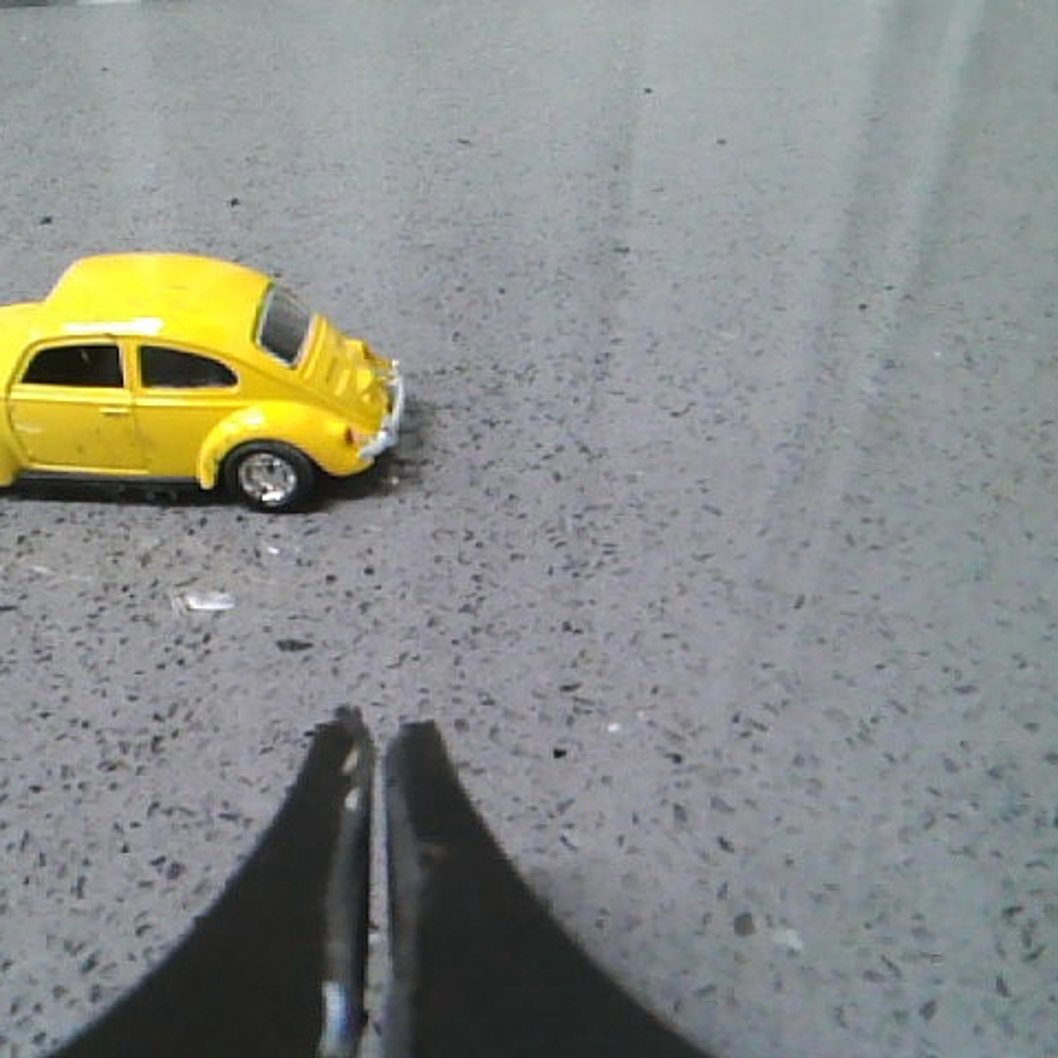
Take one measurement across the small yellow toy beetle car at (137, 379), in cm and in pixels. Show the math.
Actual size ≈ 4.8 cm
Endpoints: (134, 479), (141, 254)
Size in the image = √((141 − 134)² + (479 − 254)²) = 225 px
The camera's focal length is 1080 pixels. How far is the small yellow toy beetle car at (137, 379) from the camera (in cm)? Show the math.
Depth = focal length × actual size ÷ size in the image = 1080 × 4.8 ÷ 225 = 23.0 cm
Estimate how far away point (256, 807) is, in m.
0.163
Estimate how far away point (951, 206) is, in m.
0.327
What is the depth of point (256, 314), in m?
0.218
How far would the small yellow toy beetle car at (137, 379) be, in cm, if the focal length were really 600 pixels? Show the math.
Depth = focal length × actual size ÷ size in the image = 600 × 4.8 ÷ 225 = 12.8 cm
